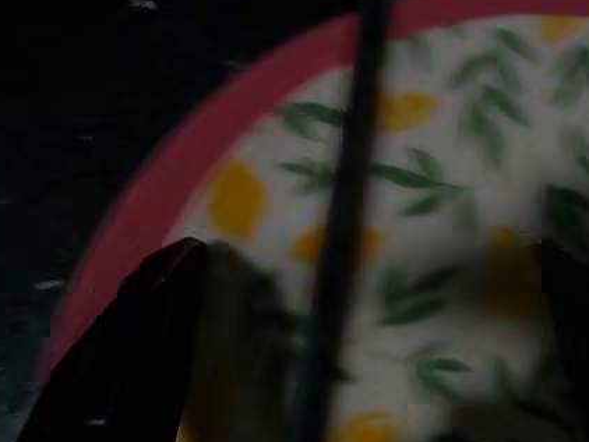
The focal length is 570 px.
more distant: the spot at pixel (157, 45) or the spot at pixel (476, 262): spot at pixel (157, 45)
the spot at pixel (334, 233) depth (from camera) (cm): 12.5
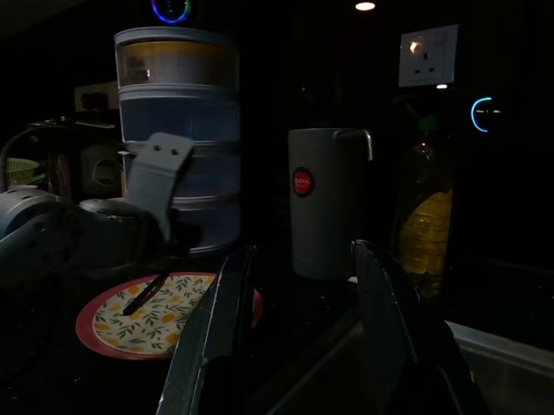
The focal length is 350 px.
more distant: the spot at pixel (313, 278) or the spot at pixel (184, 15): spot at pixel (184, 15)
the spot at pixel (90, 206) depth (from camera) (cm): 28.4
